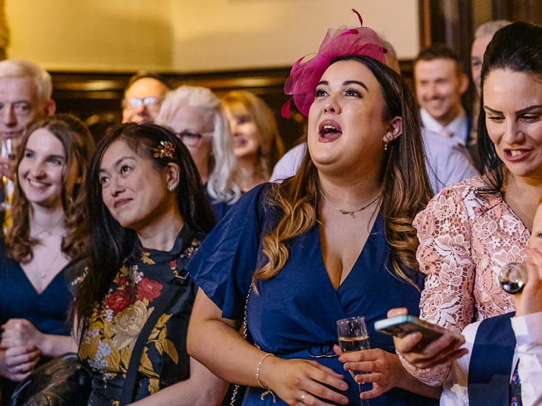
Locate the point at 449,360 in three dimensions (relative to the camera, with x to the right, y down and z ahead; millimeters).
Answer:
(330, 290, 2148)

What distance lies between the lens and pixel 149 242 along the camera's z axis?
10.9 feet

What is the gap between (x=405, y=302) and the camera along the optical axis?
2554 mm

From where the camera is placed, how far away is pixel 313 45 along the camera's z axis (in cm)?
731

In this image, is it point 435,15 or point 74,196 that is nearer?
point 74,196

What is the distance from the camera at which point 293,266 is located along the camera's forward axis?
2.64 metres

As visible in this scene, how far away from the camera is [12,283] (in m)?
3.74

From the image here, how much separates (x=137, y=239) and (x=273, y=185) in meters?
0.67

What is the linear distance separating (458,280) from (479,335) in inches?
4.9

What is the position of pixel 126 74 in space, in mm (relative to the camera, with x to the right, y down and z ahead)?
(-941, -838, 7643)

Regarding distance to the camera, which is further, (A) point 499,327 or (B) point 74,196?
(B) point 74,196

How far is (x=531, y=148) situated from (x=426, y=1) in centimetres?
358

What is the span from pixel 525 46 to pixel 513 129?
175mm

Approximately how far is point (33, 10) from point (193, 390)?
15.0ft

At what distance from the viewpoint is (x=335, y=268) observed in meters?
2.64

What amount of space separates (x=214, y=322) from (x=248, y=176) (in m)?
2.14

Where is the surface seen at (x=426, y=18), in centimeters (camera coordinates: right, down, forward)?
(78, -92, 575)

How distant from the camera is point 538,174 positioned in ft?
7.59

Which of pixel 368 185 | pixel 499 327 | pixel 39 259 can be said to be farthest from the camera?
pixel 39 259

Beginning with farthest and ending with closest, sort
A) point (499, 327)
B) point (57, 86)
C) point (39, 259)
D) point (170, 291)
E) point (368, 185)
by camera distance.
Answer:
point (57, 86), point (39, 259), point (170, 291), point (368, 185), point (499, 327)

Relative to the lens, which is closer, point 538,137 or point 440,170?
point 538,137

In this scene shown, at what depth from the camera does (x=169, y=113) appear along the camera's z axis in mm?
4400

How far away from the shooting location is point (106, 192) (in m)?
3.31
